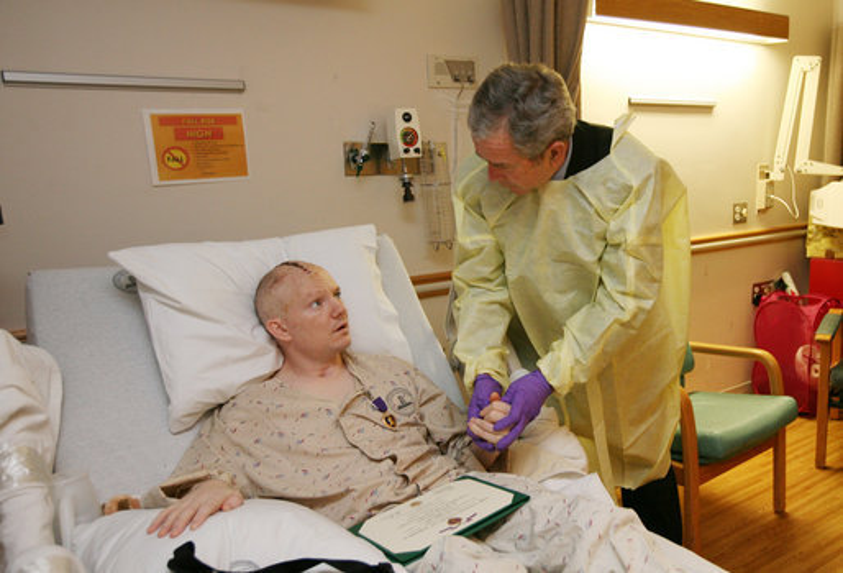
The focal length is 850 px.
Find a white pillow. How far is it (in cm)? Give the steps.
Position in the image: (227, 314)
Edges: (151, 330), (378, 281)
Apparent size = sqrt((378 - 151)^2 + (330 - 281)^2) = 232 px
Real size: about 55.7 cm
Distance from the camera = focal length * real size / apparent size = 850 * 55.7 / 232 = 204.1 cm
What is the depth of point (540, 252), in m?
2.040
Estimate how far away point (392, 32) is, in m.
2.635
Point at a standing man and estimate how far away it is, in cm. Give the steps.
Position in the image: (574, 281)
Edges: (515, 64), (650, 527)
Apparent size = sqrt((650 - 515)^2 + (527 - 64)^2) = 482 px
Real size: about 114.8 cm
Distance from the camera = focal length * real size / apparent size = 850 * 114.8 / 482 = 202.4 cm
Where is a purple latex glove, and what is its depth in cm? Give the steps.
Position in the image: (524, 404)
Edges: (499, 449), (540, 371)
Apparent size = sqrt((540 - 499)^2 + (449 - 371)^2) = 88 px
Real size: about 19.3 cm
Distance from the camera = focal length * real size / apparent size = 850 * 19.3 / 88 = 186.4 cm
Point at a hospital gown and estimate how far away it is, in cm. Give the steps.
Position in the image: (399, 462)
Edges: (212, 417), (709, 570)
Apparent size = sqrt((709 - 212)^2 + (570 - 417)^2) = 520 px
Real size: about 112.5 cm
Distance from the camera = focal length * real size / apparent size = 850 * 112.5 / 520 = 183.9 cm
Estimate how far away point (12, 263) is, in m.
2.136
